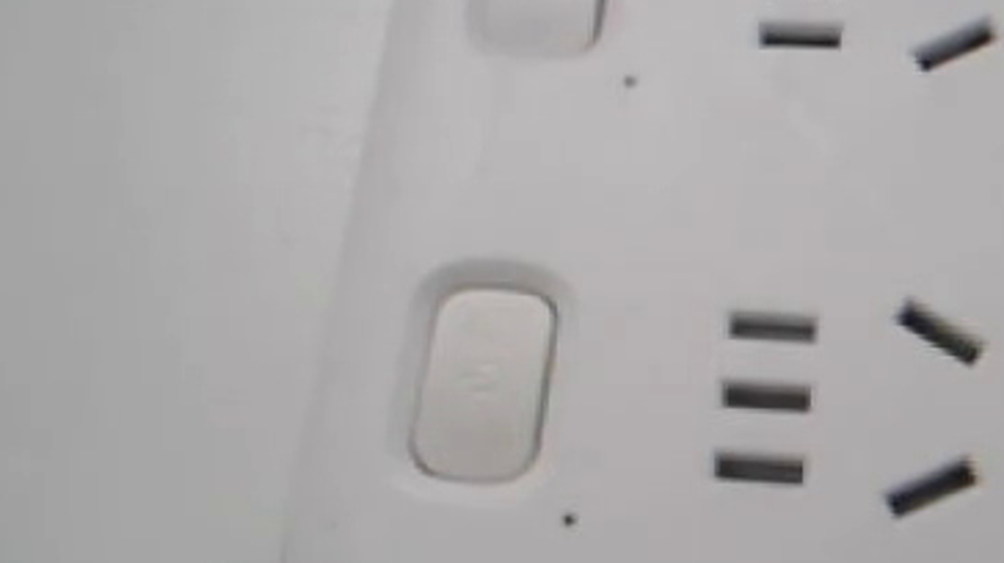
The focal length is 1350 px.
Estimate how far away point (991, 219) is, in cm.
11.8
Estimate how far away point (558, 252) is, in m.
0.121
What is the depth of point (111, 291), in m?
0.159
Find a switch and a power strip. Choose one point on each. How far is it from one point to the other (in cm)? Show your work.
Switch: at (481, 407), depth ≈ 11.7 cm
Power strip: at (707, 489), depth ≈ 11.2 cm
Gap in the image plane ≈ 2.1 cm
Depth gap = 11.7 - 11.2 = 0.5 cm
Straight-line distance = √(gap in the image plane² + depth gap²) = √(2.1² + 0.5²) = 2.2 cm
